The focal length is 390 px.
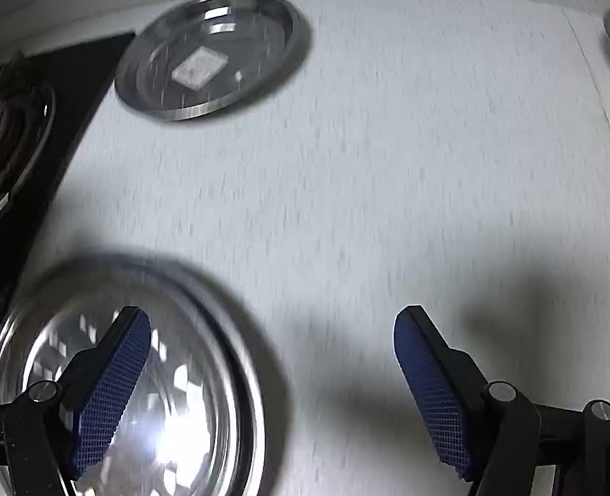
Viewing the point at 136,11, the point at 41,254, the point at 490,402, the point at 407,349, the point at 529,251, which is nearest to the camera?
the point at 490,402

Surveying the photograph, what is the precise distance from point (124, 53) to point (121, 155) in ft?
0.367

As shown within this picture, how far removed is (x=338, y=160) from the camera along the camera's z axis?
231 mm

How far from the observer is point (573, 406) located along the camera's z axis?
0.503 ft

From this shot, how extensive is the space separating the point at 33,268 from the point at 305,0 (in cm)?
32.5

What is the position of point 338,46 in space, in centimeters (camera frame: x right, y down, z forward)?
(2.8, -15.3, 27.0)

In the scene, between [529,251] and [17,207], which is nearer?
[529,251]

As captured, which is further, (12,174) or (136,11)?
(136,11)

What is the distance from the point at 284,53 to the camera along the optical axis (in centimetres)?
25.8

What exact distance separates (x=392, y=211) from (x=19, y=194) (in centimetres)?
29.9

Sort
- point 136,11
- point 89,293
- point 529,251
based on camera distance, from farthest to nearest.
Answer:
point 136,11, point 89,293, point 529,251

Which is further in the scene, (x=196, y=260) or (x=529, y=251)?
(x=196, y=260)

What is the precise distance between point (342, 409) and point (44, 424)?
142 mm

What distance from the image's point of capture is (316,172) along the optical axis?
231mm

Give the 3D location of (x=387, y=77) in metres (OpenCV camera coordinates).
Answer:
(0.060, -0.118, 0.250)

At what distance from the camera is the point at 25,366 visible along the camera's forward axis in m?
0.198

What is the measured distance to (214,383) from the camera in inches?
7.33

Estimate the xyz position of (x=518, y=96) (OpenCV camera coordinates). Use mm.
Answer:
(151, -99, 226)

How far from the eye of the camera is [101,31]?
1.161ft

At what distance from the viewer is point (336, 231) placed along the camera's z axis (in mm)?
214

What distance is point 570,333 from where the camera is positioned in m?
0.168

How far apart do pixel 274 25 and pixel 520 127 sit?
0.209 meters

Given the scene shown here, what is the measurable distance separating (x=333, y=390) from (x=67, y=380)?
5.19 inches
